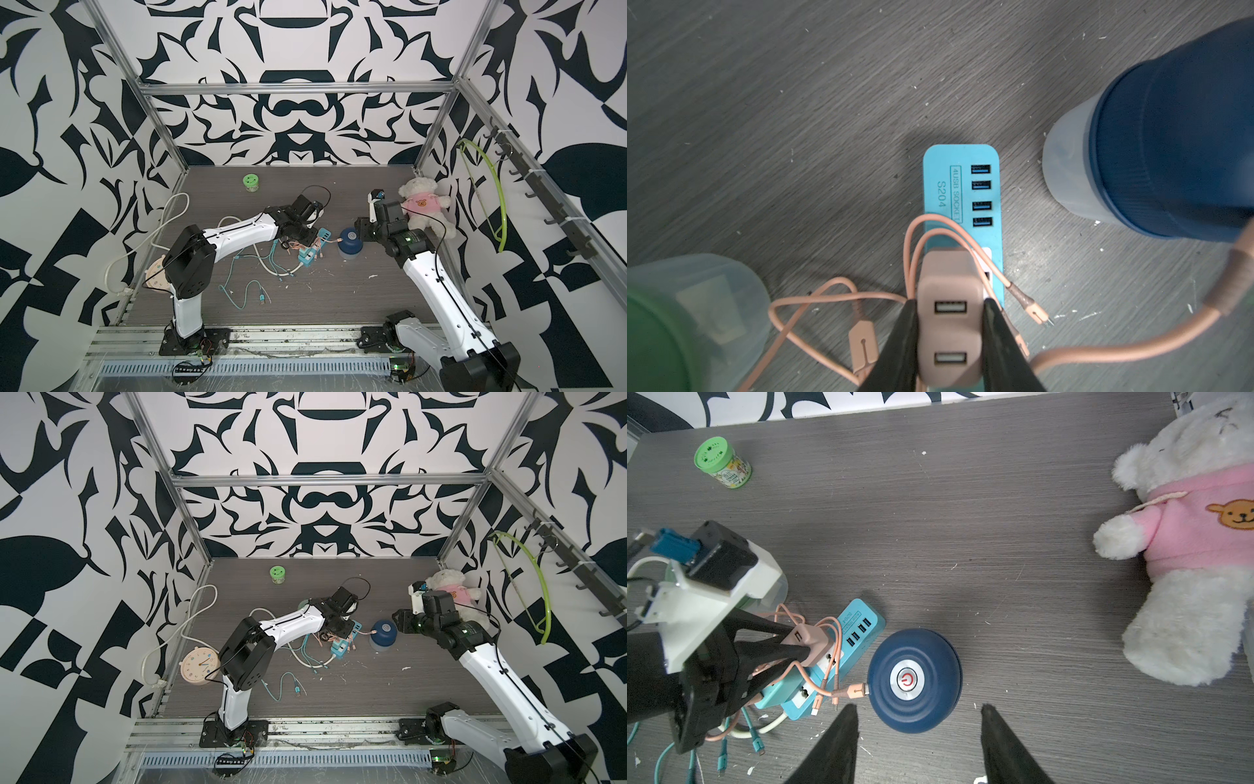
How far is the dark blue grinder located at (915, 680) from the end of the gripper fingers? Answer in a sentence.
The dark blue grinder located at (915, 680) is 8.7 centimetres away.
